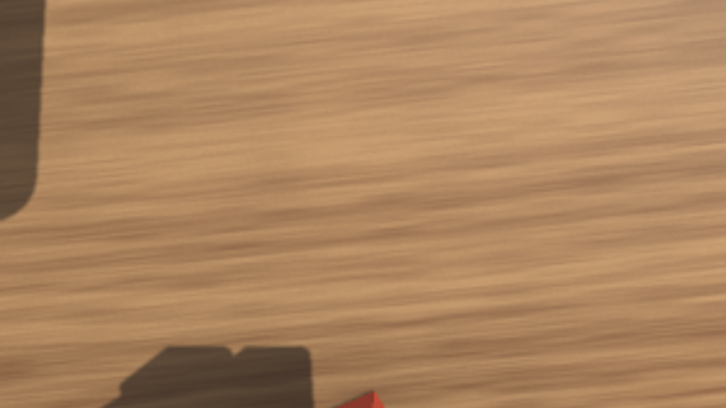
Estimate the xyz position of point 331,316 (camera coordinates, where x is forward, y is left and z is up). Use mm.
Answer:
(199, 5, -19)

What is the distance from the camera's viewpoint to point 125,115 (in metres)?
0.187

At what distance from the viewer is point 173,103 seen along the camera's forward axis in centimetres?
18.5

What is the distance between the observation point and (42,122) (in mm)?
188

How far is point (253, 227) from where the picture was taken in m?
0.193

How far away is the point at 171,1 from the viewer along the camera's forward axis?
17.8 centimetres

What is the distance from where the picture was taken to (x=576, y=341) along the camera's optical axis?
19.8 centimetres

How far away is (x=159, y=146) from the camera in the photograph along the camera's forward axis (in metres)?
0.189

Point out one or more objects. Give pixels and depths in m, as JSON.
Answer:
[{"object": "bin", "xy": [489, 188], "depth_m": 0.188}]

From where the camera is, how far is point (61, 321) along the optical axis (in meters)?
0.203
